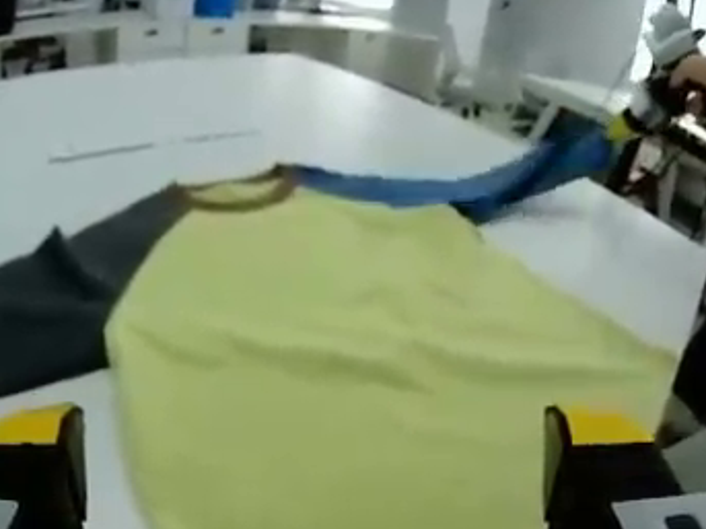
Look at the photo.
The image puts the spot at [532, 1] at a depth of 3692 millimeters.
The spot at [23, 103] is at a depth of 582 millimeters.
The spot at [40, 346] appears at a camera distance of 214 millimeters.
In this image, the depth of the spot at [15, 241] is roughly 287 millimeters.
The depth of the spot at [180, 13] is 2010 millimeters.
Measured from the camera, the farther of the spot at [149, 130] and the spot at [571, 11] is the spot at [571, 11].
